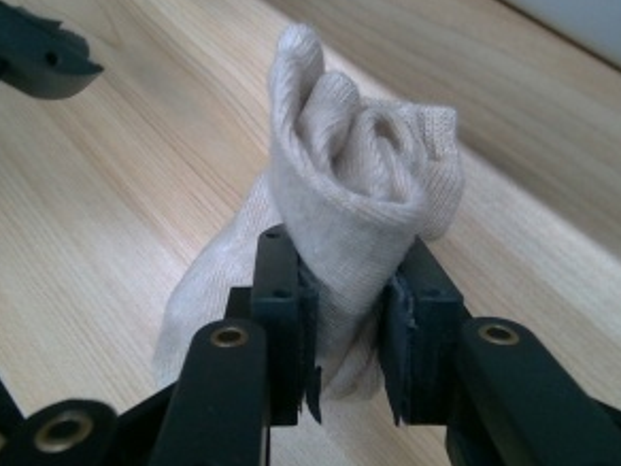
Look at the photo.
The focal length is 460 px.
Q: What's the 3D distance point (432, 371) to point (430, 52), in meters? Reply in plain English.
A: From point (432, 371) to point (430, 52) it is 0.118 meters.
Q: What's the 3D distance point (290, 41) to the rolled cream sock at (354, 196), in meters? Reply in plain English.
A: From point (290, 41) to the rolled cream sock at (354, 196) it is 0.030 meters.
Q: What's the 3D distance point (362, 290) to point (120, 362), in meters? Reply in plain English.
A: From point (362, 290) to point (120, 362) it is 0.117 meters.
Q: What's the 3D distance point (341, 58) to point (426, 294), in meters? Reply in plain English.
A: From point (341, 58) to point (426, 294) it is 0.115 meters.
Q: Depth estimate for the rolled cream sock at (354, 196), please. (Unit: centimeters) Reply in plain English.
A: The rolled cream sock at (354, 196) is at a depth of 7.5 centimeters.
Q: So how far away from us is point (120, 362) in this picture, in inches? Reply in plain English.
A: The estimated depth of point (120, 362) from the camera is 6.4 inches.
